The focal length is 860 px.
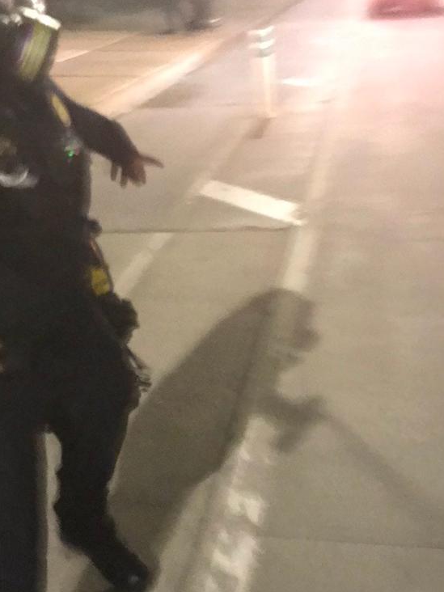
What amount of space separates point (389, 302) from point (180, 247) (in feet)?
5.61

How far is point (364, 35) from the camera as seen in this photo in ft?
53.3

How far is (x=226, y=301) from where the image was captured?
508 centimetres

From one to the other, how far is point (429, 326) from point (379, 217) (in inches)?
70.7

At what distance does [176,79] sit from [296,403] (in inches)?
386

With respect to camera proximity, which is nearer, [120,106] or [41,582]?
[41,582]

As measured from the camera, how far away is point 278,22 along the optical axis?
2098cm

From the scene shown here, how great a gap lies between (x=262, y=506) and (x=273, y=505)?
0.14 feet

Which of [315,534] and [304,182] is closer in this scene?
[315,534]

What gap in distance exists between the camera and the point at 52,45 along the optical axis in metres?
2.06

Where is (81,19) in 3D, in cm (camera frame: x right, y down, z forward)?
(-356, -700, 2185)

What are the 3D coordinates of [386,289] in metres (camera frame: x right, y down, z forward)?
(0.97, -0.04, 5.03)

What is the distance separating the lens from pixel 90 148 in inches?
104

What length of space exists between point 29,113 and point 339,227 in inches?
166

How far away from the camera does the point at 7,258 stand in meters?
2.05

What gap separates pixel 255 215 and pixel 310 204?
0.46m

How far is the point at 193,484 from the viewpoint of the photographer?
344 centimetres

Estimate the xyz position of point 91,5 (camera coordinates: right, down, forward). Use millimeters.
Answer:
(-3426, -7651, 22751)

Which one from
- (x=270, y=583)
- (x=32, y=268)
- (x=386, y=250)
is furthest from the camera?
(x=386, y=250)

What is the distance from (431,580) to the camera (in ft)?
9.30

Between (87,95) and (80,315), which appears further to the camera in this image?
(87,95)

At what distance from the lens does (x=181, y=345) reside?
4.59 m

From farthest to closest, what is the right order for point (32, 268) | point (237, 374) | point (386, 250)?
1. point (386, 250)
2. point (237, 374)
3. point (32, 268)
